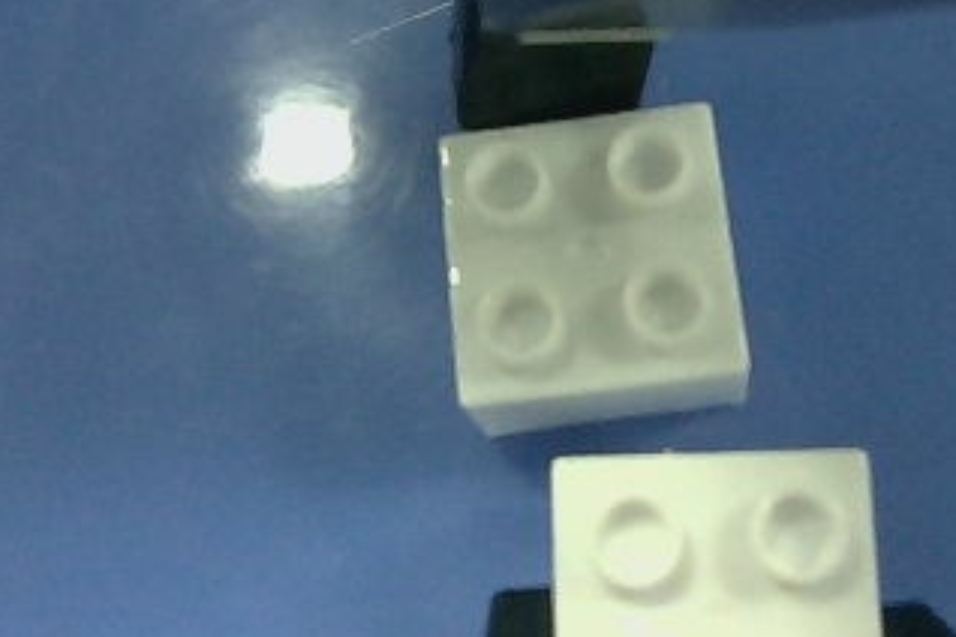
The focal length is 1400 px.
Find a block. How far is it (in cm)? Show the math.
Location: (713, 578)
Edges: (557, 629), (879, 619)
Size in pixels = sqrt((879 - 557)^2 + (629 - 619)^2) = 322 px
Actual size ≈ 3.0 cm
Distance = focal length * actual size / size in pixels = 1400 * 3.0 / 322 = 13.0 cm
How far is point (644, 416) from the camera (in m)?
0.167
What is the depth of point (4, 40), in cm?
19.0
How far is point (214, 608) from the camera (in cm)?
16.3
